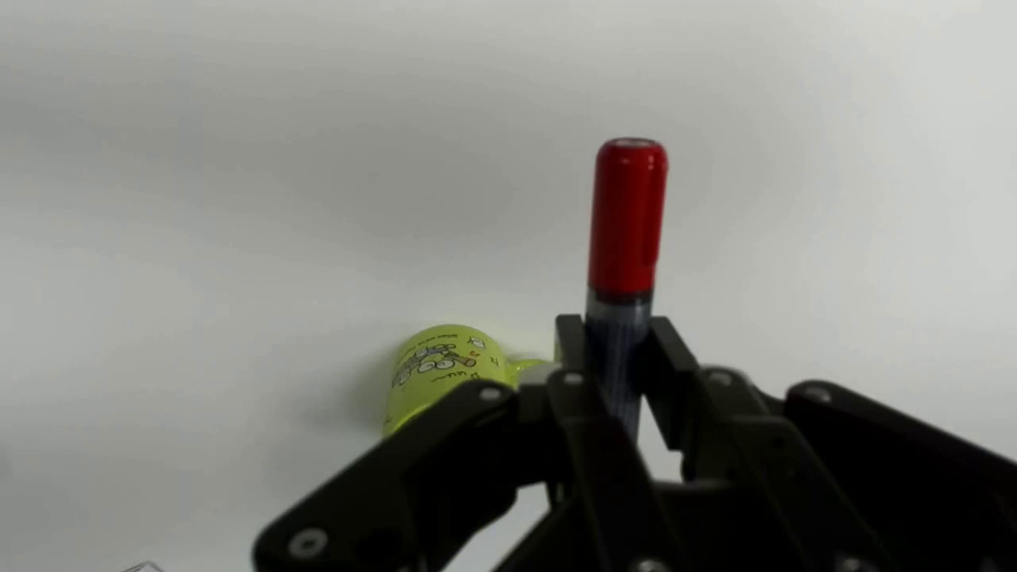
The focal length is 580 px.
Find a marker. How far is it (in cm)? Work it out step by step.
Position in the image: (630, 179)
Edge pixels: (588, 284), (652, 291)
Span in the image = √((652 − 588)² + (291 − 284)²) = 64 px
Physical span ≈ 1.6 cm
Distance = focal length × physical span ÷ span in the image = 580 × 1.6 ÷ 64 = 14.5 cm
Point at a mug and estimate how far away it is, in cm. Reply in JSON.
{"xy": [450, 356], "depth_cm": 35.9}
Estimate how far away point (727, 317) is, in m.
0.428
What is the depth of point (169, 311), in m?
0.375
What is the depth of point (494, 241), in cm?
38.4
